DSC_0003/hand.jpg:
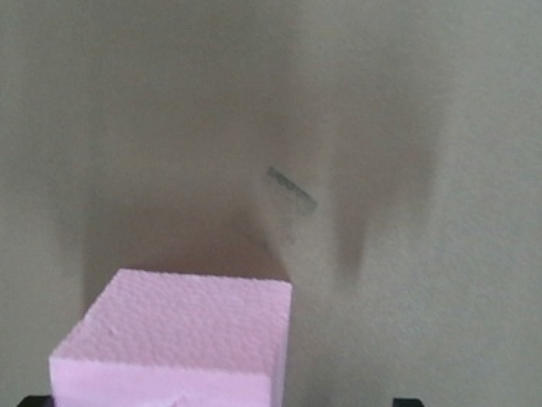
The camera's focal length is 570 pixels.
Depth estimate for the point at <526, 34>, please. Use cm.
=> Roughly 17.0 cm from the viewpoint.
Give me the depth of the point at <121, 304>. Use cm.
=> Close to 17.1 cm.
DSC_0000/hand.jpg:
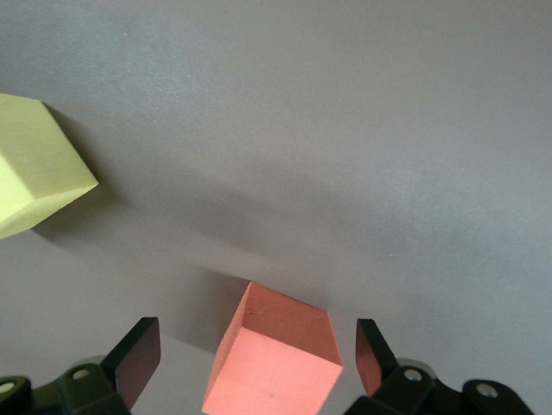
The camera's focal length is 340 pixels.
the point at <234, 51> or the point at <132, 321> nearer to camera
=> Pretty sure it's the point at <234, 51>.
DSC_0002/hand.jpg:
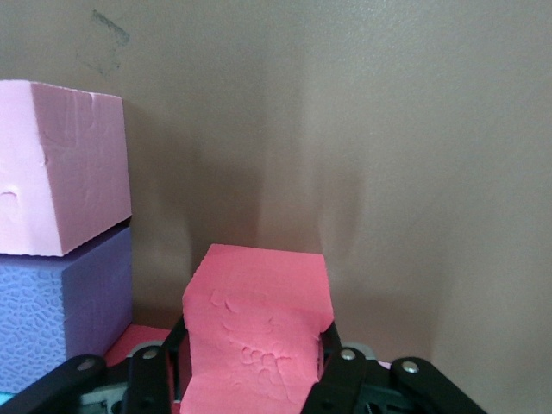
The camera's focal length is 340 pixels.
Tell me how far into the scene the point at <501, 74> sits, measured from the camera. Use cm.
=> It's about 15.7 cm away.
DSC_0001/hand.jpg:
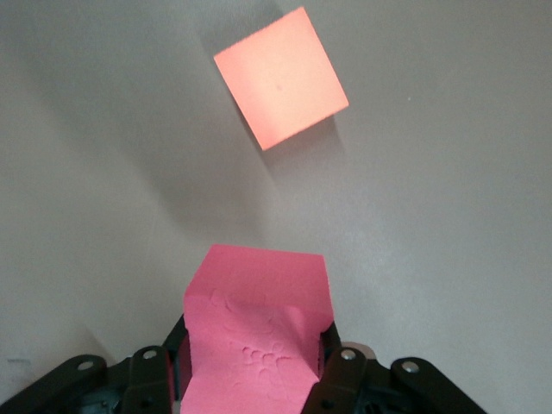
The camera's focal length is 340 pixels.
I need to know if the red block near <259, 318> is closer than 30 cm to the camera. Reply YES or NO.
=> YES.
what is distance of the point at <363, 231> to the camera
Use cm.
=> 28.3 cm.
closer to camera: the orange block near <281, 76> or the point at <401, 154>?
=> The orange block near <281, 76>.
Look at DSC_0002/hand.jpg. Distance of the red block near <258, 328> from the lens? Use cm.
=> I'd say 13.3 cm.
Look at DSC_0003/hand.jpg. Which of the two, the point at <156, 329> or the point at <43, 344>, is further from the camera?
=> The point at <43, 344>, I'd say.
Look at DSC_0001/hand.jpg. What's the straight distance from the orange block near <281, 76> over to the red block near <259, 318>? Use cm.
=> It comes to 13.7 cm.
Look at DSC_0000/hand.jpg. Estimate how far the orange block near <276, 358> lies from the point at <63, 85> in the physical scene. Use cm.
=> They're about 20.8 cm apart.
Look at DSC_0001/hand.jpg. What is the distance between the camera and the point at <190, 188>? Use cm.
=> The point at <190, 188> sits about 27.0 cm away.
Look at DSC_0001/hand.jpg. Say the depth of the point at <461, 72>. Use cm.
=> Its depth is about 25.4 cm.
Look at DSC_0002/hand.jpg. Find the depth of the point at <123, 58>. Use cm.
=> About 16.2 cm.
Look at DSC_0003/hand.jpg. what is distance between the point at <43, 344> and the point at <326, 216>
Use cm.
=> approx 11.4 cm
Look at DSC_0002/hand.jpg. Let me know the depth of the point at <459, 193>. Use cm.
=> Around 17.2 cm.
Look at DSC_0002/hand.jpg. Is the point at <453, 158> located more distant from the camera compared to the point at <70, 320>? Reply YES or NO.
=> YES.
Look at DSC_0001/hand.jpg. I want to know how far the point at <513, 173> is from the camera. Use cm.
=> Somewhere near 27.4 cm.
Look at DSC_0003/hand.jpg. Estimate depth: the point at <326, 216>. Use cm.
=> It's roughly 18.8 cm from the lens.
